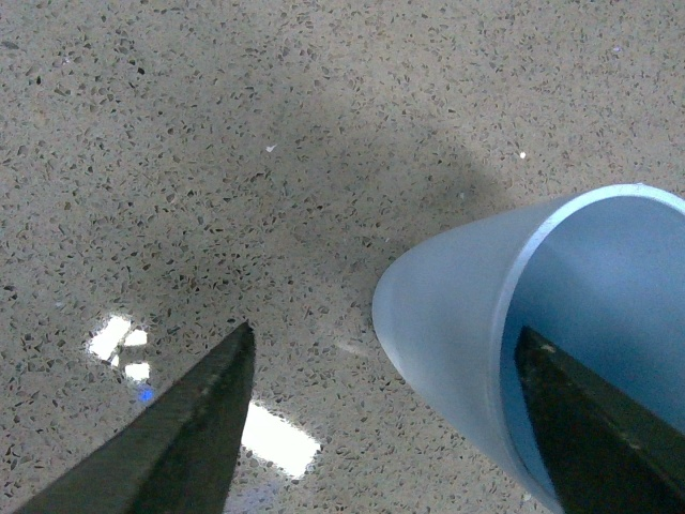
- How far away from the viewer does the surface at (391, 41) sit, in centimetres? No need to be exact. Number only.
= 19
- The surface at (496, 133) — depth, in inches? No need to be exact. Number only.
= 8
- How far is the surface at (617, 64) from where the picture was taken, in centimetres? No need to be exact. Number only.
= 24
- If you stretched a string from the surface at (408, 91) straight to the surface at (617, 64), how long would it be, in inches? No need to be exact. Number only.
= 5
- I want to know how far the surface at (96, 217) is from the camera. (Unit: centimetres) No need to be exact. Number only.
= 16
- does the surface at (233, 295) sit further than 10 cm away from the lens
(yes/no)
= yes
